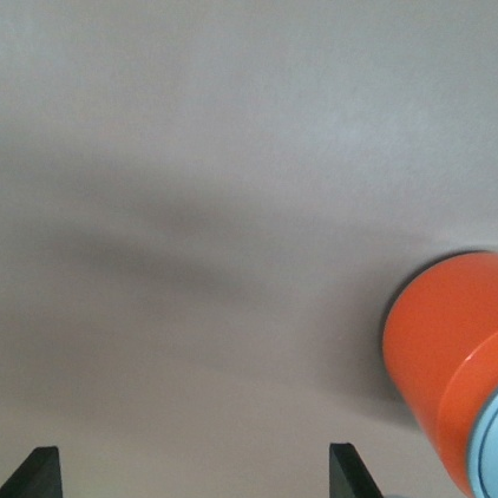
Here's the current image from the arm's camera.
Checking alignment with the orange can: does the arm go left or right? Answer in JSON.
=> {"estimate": "right"}
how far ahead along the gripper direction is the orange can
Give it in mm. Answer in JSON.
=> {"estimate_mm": 146}
